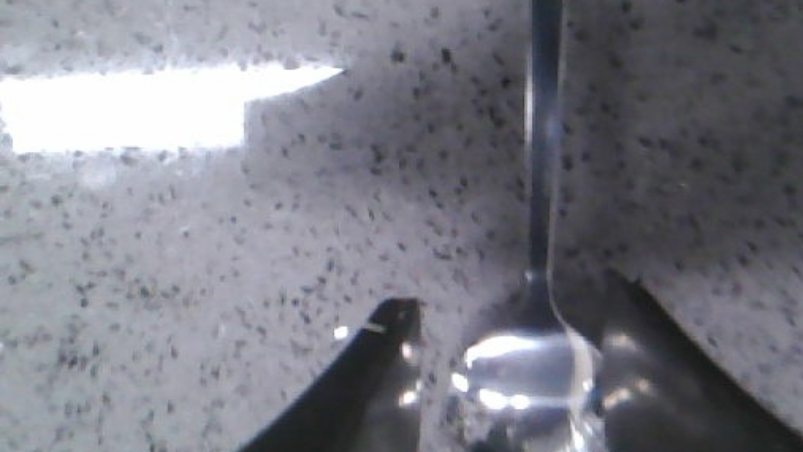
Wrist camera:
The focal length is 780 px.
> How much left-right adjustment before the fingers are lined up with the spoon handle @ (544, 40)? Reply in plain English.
Close to 0.5 cm to the right.
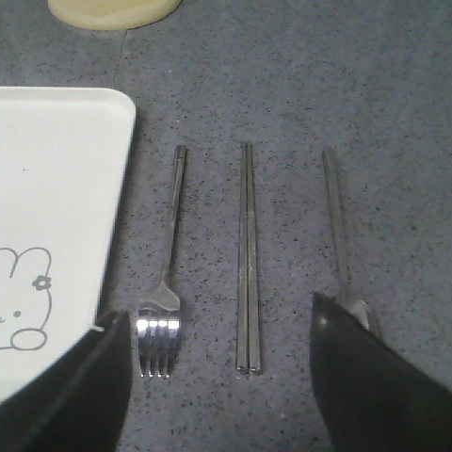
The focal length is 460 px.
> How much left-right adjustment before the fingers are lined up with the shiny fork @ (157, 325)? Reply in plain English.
Close to 3.8 cm to the left.
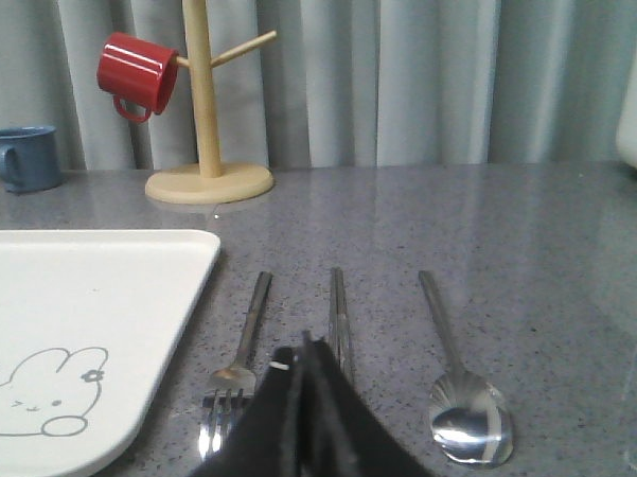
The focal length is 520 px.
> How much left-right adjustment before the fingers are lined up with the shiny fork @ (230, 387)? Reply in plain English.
Close to 3.6 cm to the left.
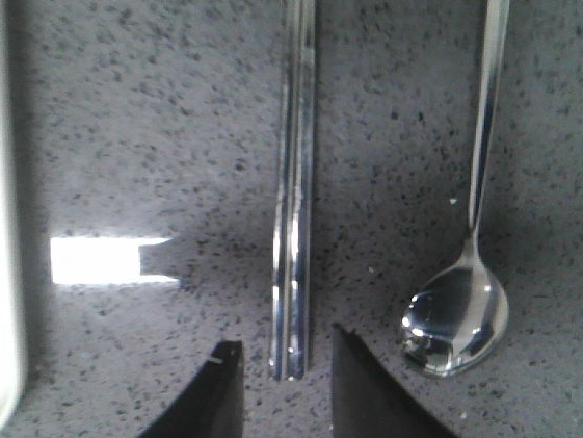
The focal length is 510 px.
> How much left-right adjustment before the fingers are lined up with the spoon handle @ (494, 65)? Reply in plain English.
Close to 6.7 cm to the right.
